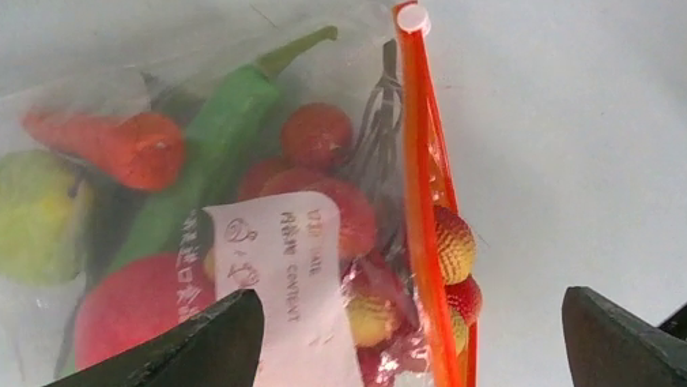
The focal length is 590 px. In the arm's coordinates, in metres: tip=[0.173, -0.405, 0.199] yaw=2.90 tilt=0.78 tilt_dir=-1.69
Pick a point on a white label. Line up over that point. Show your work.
White label: pixel (278, 232)
Going straight down, the gripper lands at: (435, 262)
Error right in the image ≈ -0.064 m
Error up in the image ≈ 0.010 m
Image right, in the arm's axes = (cos(yaw), sin(yaw)) = (cos(2.90), sin(2.90)) = (-0.971, 0.239)
Image up, in the arm's axes = (-sin(yaw), cos(yaw)) = (-0.239, -0.971)
Move = error right × image right + error up × image up = -0.064 × (-0.971, 0.239) + 0.010 × (-0.239, -0.971) = (0.060, -0.025) m
Goal = tip + move = (0.173, -0.405) + (0.060, -0.025) = (0.233, -0.430) m
Length of the move = √(0.060² + (-0.025)²) = 0.065 m
Lined up already (within 0.02 m)? 0.065 ≥ 0.02, so no
